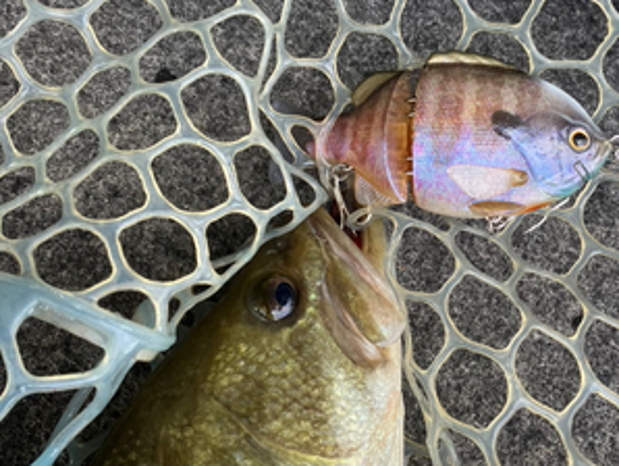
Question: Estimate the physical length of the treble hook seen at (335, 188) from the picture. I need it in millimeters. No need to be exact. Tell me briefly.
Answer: Looks like 25mm.

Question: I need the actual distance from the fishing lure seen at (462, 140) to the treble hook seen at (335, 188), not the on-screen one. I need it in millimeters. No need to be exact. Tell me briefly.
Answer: They're about 58mm apart.

